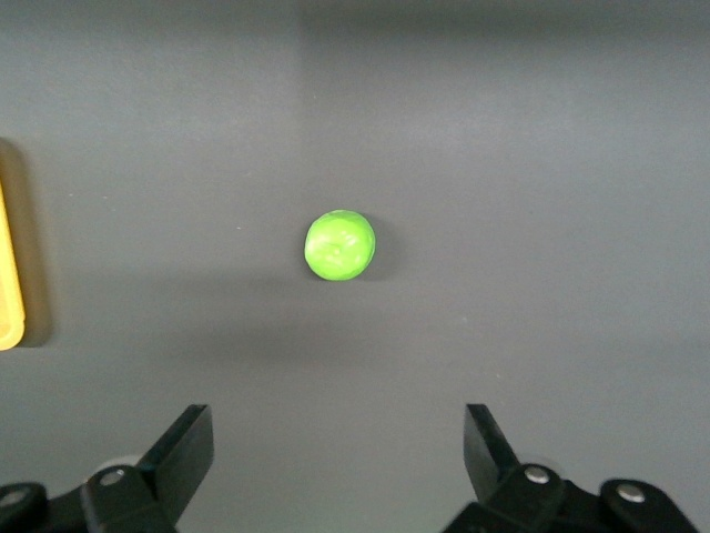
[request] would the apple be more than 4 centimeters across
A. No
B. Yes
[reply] B
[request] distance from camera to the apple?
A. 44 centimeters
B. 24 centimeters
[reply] A
